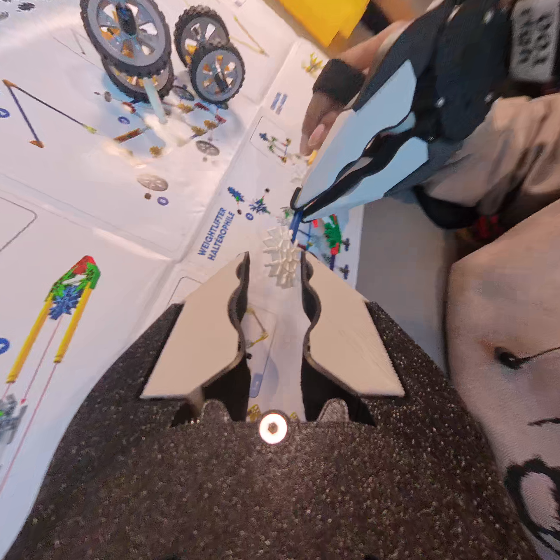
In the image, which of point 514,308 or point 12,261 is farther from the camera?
point 514,308

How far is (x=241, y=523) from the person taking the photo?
4.0 centimetres

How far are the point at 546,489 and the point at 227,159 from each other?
34.4cm

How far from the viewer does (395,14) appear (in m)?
0.44

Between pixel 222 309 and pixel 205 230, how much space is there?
0.09 metres

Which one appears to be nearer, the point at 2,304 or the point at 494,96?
the point at 2,304

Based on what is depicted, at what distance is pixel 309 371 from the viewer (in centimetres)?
7.4

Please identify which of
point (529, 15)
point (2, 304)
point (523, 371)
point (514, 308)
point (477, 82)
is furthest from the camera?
point (514, 308)

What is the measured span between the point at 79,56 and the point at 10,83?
51 millimetres

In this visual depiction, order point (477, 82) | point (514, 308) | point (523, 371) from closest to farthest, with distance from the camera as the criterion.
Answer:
1. point (477, 82)
2. point (523, 371)
3. point (514, 308)

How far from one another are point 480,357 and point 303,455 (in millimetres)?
259

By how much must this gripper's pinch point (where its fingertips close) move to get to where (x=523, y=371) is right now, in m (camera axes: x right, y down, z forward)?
(0.206, 0.092, 0.047)

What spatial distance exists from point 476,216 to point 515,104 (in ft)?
0.49

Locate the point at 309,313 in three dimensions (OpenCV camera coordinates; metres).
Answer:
(0.014, 0.016, 0.113)

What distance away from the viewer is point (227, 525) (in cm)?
3.9

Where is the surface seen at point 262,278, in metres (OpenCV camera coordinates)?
(-0.013, -0.001, 0.174)

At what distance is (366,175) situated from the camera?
0.526 feet

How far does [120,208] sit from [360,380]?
0.16 metres

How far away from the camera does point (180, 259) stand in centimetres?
14.9

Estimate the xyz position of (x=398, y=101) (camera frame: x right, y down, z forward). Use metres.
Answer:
(0.073, -0.109, 0.144)

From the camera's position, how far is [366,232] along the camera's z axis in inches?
10.02

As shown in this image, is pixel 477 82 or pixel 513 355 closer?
pixel 477 82

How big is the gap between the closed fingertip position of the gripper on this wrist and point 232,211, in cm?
6.0

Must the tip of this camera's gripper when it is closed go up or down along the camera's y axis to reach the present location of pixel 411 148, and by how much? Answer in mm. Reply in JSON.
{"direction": "up", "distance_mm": 76}

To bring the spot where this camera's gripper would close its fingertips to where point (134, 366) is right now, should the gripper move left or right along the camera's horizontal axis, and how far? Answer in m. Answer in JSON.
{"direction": "left", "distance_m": 0.043}

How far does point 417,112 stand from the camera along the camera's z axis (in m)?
0.17

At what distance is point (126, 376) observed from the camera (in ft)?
0.22
